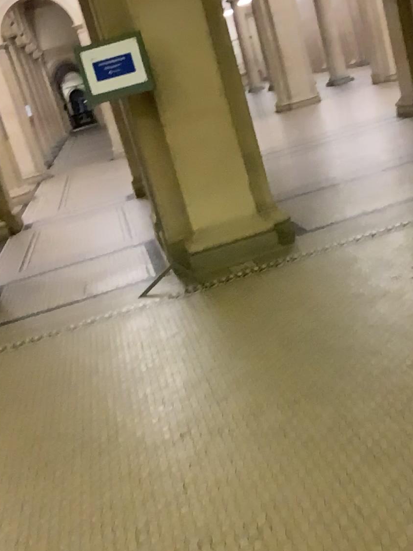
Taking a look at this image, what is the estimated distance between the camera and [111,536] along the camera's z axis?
8.87 ft

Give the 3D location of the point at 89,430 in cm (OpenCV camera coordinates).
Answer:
(-54, 72, 364)

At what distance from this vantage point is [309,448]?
2.90 m

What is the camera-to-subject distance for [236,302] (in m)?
4.92

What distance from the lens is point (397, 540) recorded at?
225 centimetres

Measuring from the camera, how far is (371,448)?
9.09ft

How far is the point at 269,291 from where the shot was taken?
4.94 metres

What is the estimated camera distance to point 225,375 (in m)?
3.82

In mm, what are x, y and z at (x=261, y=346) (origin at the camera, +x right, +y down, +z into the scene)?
(291, 372, 4069)

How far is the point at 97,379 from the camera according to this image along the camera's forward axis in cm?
427

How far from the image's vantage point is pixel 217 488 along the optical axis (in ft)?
9.22
